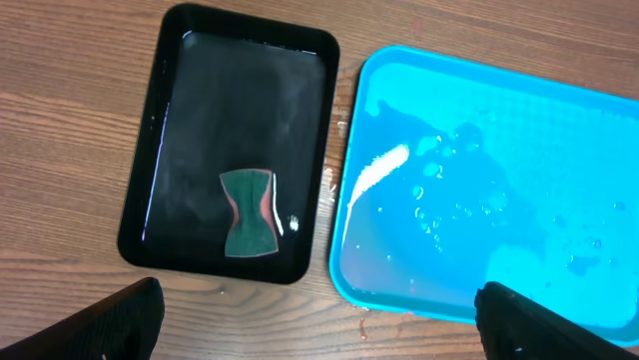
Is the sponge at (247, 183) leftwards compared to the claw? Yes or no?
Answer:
Yes
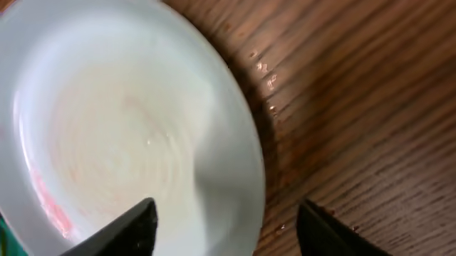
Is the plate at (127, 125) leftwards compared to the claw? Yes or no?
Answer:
Yes
